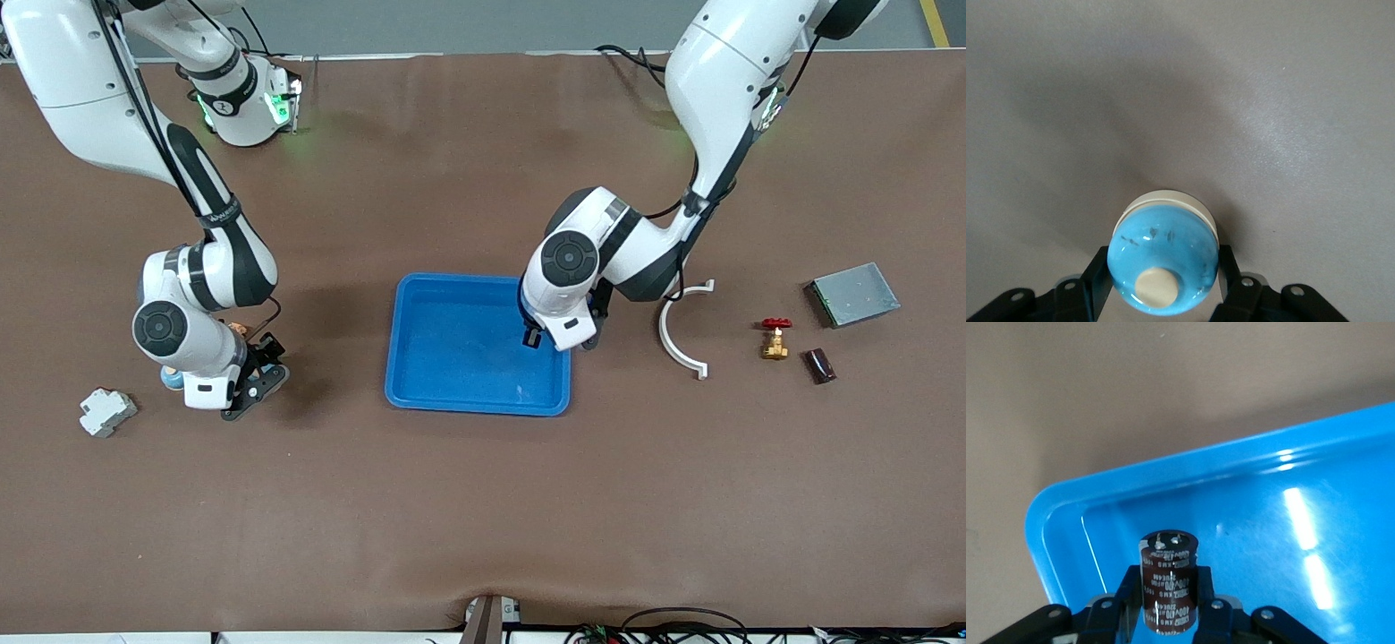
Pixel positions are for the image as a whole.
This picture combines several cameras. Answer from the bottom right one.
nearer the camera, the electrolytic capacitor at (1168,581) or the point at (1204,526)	The electrolytic capacitor at (1168,581).
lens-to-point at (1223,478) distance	0.181 metres.
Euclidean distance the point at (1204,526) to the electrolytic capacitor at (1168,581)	0.062 metres.
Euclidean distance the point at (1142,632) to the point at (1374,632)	0.163 metres.
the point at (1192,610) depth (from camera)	0.143 metres.
